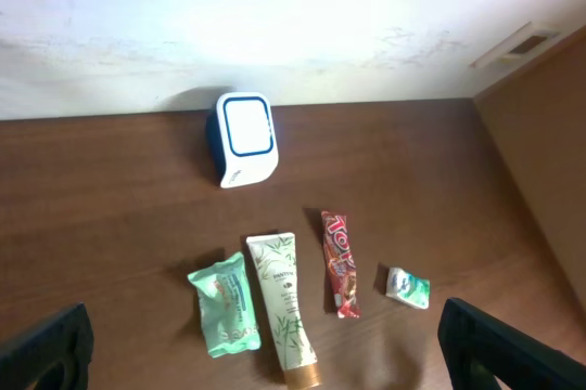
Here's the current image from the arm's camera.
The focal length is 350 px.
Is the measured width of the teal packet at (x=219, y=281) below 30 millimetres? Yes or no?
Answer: No.
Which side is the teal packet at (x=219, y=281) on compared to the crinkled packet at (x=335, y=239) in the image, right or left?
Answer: left
